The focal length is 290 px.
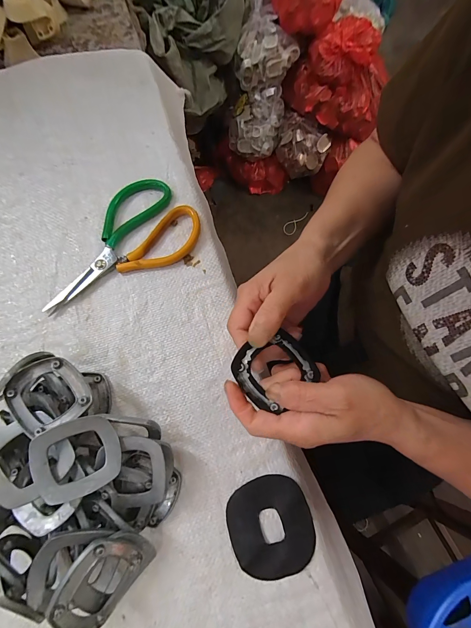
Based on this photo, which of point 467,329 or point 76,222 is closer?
point 467,329

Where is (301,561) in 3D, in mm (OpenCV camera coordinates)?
(59, 221, 236)

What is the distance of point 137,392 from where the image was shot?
0.290 meters

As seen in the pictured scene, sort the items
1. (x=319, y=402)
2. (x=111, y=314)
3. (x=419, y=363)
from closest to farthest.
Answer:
(x=319, y=402) → (x=419, y=363) → (x=111, y=314)

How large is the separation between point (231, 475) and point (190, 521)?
2.19 inches

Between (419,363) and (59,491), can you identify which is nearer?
(59,491)

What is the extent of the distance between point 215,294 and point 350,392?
0.593 feet

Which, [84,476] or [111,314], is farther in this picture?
[111,314]

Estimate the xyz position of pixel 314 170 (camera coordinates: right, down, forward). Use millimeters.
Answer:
(301, -530, 1121)

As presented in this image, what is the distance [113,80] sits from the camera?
411 mm

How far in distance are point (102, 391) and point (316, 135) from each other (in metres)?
1.116

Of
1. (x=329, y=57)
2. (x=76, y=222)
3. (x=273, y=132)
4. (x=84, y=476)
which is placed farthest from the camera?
(x=273, y=132)

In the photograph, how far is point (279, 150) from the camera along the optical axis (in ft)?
3.629

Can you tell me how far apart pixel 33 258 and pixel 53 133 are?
16.8 centimetres

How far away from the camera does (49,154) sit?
375 mm

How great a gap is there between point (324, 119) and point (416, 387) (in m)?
1.022

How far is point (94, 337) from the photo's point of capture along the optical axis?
0.307 meters

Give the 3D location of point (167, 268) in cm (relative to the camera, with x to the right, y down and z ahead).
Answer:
(-7.7, -4.9, 33.0)

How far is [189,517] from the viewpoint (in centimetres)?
25.2

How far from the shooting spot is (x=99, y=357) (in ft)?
0.987

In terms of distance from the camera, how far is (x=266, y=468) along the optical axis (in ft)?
0.869

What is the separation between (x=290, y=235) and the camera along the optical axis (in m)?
1.168

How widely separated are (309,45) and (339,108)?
0.198 metres
